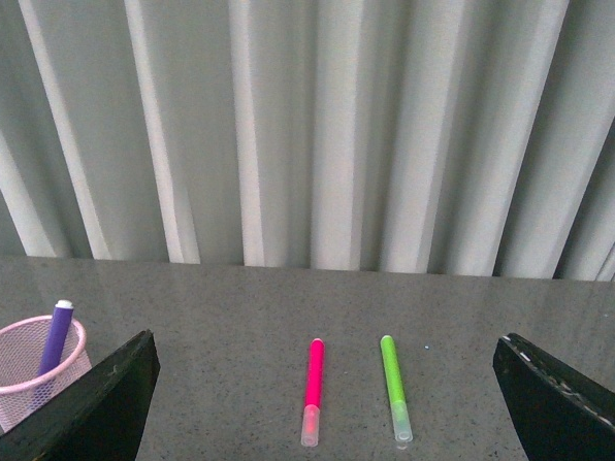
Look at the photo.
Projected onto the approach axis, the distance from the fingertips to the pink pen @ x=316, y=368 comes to 9.6 inches.
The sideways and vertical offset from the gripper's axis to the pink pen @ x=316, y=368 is 1.0 inches right and 10.2 inches down.
